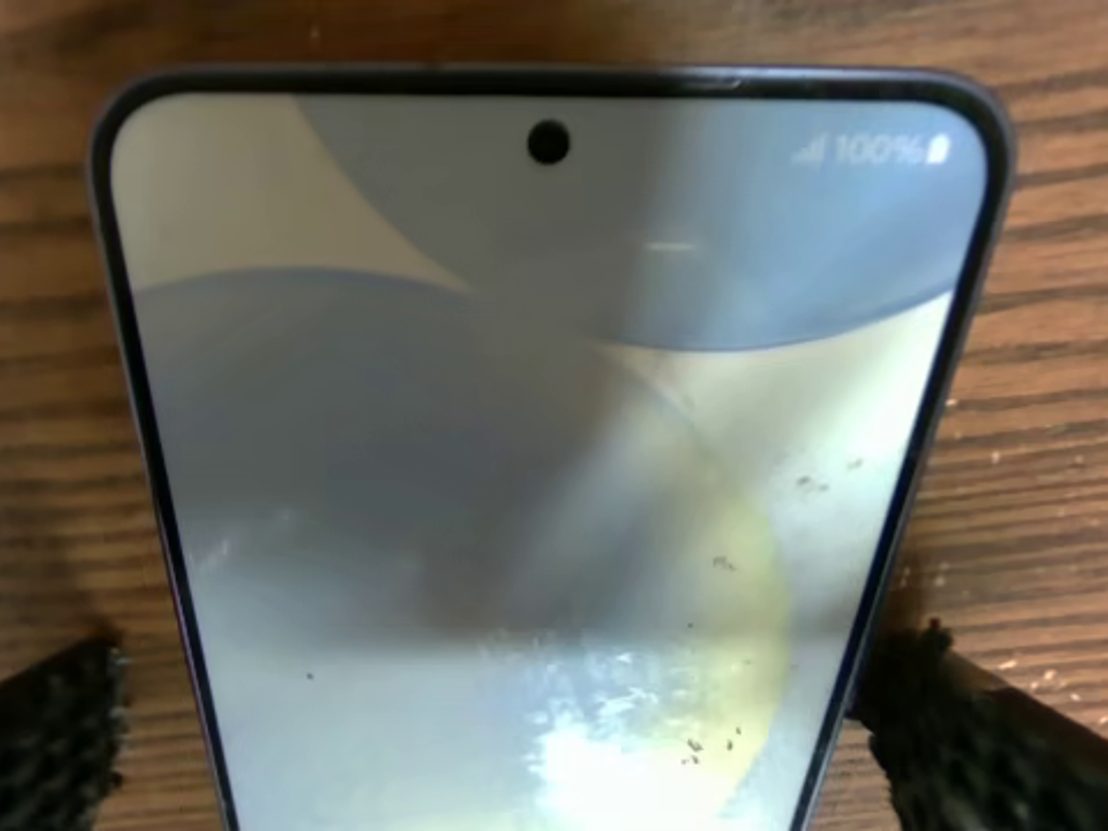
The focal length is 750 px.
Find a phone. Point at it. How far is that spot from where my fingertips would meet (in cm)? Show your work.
Where the fingertips would meet: pixel (468, 682), depth ≈ 9.5 cm
Phone: pixel (543, 310), depth ≈ 6.8 cm
Forward = object depth - fingertip depth = 6.8 - 9.5 = -2.7 cm
Right of the fingertips ≈ 0.7 cm
Down from the fingertips ≈ -4.3 cm
Straight-line distance = sqrt(forward^2 + right^2 + down^2) = sqrt((-2.7)^2 + 0.7^2 + (-4.3)^2) = 5.1 cm
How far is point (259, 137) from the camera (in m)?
0.06
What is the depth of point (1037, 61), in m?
0.06
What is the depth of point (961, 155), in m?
0.06
